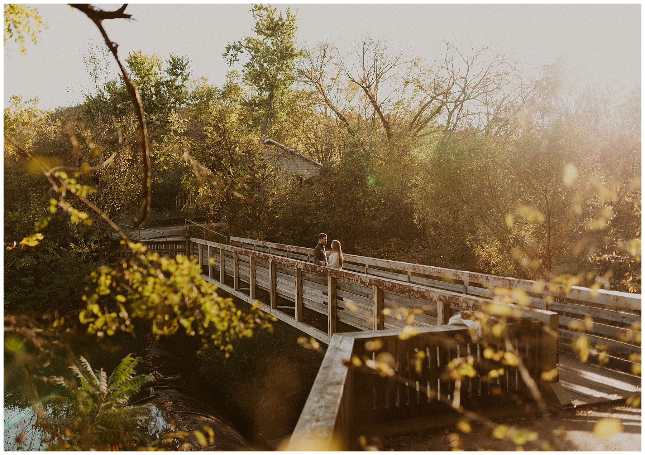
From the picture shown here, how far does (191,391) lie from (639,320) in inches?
510

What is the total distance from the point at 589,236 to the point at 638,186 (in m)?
2.63

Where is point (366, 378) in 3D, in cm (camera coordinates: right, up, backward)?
(37, -129, -373)

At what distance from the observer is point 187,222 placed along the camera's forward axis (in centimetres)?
3080

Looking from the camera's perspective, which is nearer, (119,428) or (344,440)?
(344,440)

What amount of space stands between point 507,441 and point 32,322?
58.4 feet

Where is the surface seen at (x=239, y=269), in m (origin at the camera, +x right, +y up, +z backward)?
(-2.55, -1.30, -13.48)

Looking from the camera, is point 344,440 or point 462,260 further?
point 462,260

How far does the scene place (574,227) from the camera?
1215 cm

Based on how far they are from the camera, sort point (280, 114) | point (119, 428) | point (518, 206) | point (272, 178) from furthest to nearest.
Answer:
point (280, 114)
point (272, 178)
point (518, 206)
point (119, 428)

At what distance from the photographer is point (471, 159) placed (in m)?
13.7

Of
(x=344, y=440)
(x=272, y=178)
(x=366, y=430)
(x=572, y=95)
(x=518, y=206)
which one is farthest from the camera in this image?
(x=272, y=178)

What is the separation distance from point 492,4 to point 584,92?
8.70 metres

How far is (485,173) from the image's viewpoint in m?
13.2

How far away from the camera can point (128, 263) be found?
436 centimetres

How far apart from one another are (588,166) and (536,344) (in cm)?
859

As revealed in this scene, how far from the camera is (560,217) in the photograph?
476 inches

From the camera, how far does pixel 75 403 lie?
28.2ft

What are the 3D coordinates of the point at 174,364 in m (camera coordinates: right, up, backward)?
(-5.70, -5.28, -16.89)

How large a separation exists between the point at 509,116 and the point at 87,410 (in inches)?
635

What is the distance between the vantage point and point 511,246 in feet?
43.7

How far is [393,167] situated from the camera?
21.5 metres

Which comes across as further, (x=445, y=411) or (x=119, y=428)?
(x=119, y=428)
